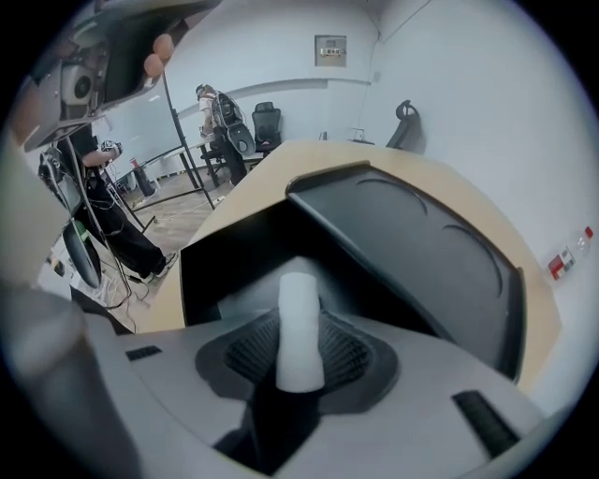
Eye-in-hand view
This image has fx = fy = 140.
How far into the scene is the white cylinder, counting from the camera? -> approx. 0.089m
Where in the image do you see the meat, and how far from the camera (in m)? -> no meat in this image
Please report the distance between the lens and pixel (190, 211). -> approx. 1.730m
